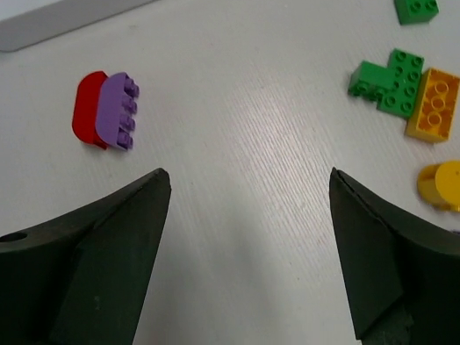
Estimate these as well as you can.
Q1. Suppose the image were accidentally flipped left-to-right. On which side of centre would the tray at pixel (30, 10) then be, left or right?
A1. right

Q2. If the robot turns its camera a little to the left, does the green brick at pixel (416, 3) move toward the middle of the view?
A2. no

